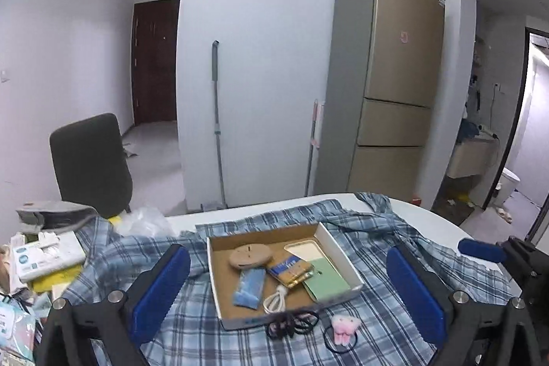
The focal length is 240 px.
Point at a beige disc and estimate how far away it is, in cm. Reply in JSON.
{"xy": [250, 256], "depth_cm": 39.9}
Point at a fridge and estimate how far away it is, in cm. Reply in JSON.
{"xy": [389, 71], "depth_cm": 101.2}
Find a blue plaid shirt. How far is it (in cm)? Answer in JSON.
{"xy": [231, 361], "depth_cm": 25.5}
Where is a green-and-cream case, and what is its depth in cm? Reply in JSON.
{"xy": [323, 282], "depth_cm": 38.3}
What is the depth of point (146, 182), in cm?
201.3
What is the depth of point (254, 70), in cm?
130.4
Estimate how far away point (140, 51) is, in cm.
290.8
